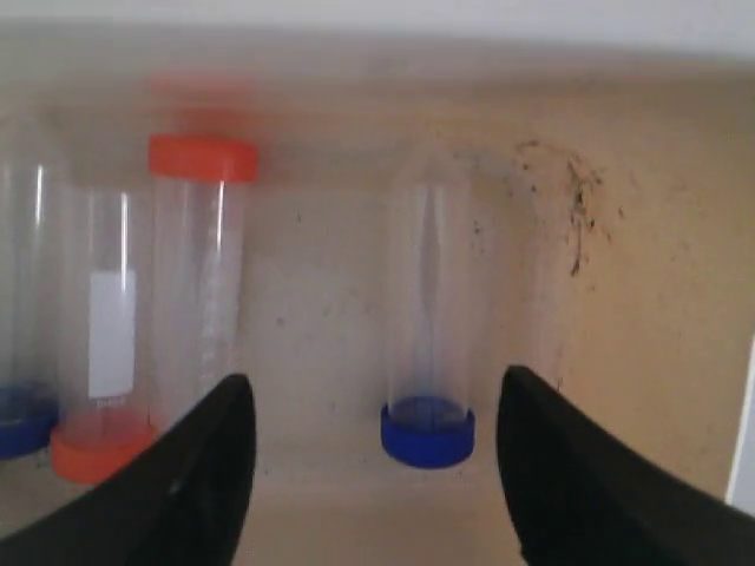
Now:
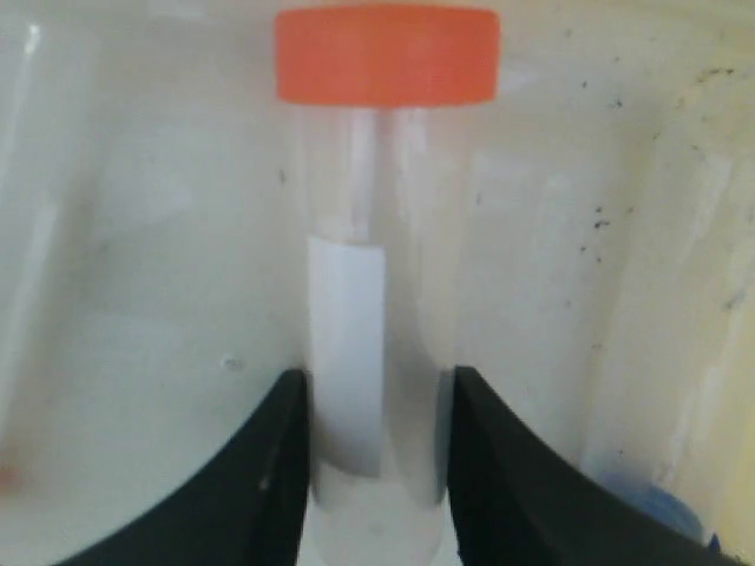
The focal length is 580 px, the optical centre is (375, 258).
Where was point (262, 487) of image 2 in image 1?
on the gripper
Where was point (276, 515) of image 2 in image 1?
on the gripper
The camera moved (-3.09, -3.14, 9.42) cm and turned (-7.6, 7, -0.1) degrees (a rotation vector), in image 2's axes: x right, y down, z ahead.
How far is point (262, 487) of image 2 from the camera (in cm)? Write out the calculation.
Same point in image 1: it moves with the camera, so can't triangulate
Depth: about 7.3 cm
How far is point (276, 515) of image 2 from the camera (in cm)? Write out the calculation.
Same point in image 1: it moves with the camera, so can't triangulate
Depth: about 7.0 cm
